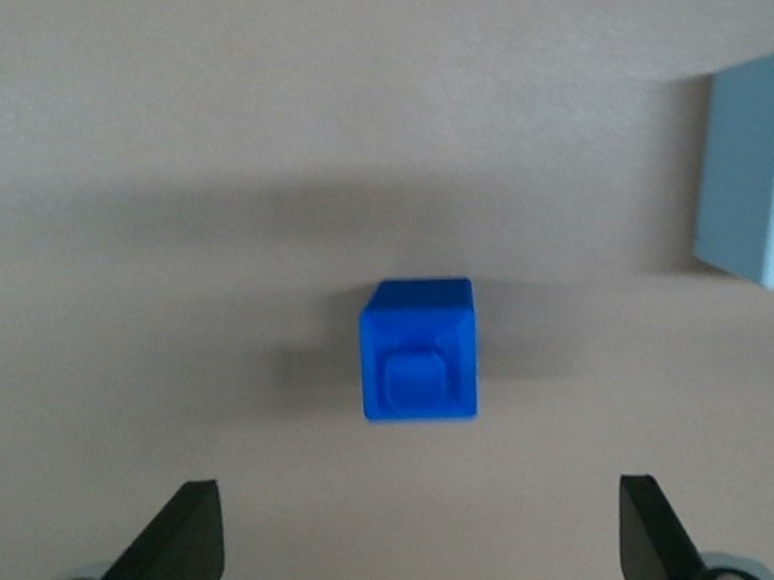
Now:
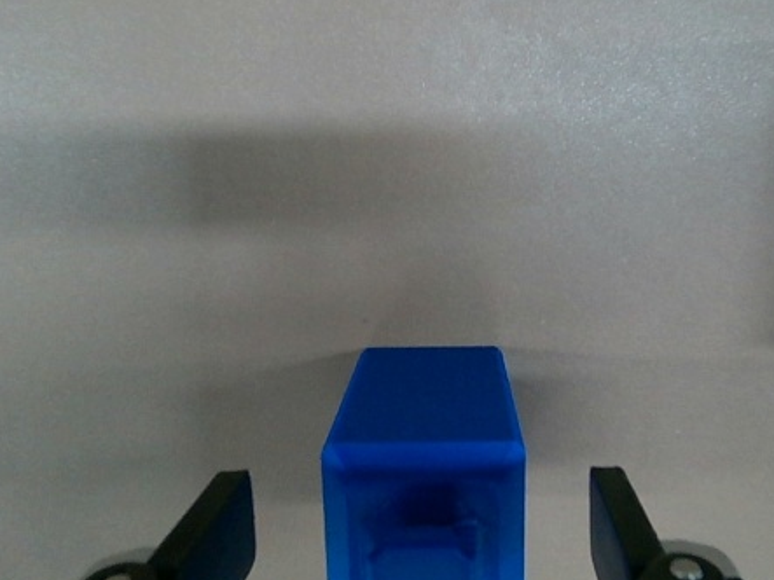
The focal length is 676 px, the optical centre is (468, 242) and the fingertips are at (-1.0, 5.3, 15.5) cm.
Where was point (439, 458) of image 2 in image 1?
[426, 315]
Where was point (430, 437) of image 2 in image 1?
[421, 307]
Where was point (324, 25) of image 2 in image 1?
[353, 72]
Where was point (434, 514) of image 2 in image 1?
[423, 346]
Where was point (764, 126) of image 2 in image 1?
[634, 130]
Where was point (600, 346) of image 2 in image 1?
[535, 277]
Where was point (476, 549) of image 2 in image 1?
[445, 359]
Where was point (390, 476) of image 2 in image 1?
[397, 327]
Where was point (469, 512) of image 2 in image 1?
[442, 343]
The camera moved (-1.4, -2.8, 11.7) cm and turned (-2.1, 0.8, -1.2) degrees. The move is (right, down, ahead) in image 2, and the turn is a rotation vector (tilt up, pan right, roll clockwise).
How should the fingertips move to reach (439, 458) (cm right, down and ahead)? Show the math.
Same point in image 1: (426, 315)
Lens distortion: small
With the camera's turn undone = (426, 315) rotated by (2.1, -0.8, 1.2) degrees = (415, 289)
Parallax in y = 289 - 458 = -169 px
Pixels from centre = 289 - 242 = 47 px
Depth = (focal length * move down - pixels from centre * move ahead) / parallax = (676 * (-2.8) - 47 * 11.7) / (-169) = (-1892.8 - 549.9) / (-169) = -2442.7 / (-169) = 14.5 cm
Right of the camera = (x - centre x) * depth / focal length = (439 - 468) * 14.5 / 676 = -0.6 cm
Down from the camera = (y - centre y) * depth / focal length = (458 - 242) * 14.5 / 676 = 4.6 cm
From the fingertips = (right, down, depth) - fingertips = (-0.6, 4.6, 14.5) - (-1.0, 5.3, 15.5) = (0.4, -0.7, -1.0) cm
Would closing now pinch that exact spot? yes
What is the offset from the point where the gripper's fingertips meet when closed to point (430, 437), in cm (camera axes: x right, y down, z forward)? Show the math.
Same point in image 1: (421, 307)
Lens distortion: small
With the camera's turn undone = (421, 307) rotated by (2.1, -0.8, 1.2) degrees = (411, 281)
Parallax in y = 281 - 437 = -156 px
Pixels from centre = 281 - 242 = 39 px
Depth = (focal length * move down - pixels from centre * move ahead) / parallax = (676 * (-2.8) - 39 * 11.7) / (-156) = (-1892.8 - 456.3) / (-156) = -2349.1 / (-156) = 15.1 cm
Right of the camera = (x - centre x) * depth / focal length = (430 - 468) * 15.1 / 676 = -0.8 cm
Down from the camera = (y - centre y) * depth / focal length = (437 - 242) * 15.1 / 676 = 4.4 cm
From the fingertips = (right, down, depth) - fingertips = (-0.8, 4.4, 15.1) - (-1.0, 5.3, 15.5) = (0.2, -0.9, -0.4) cm
Would closing now pinch that exact spot? yes
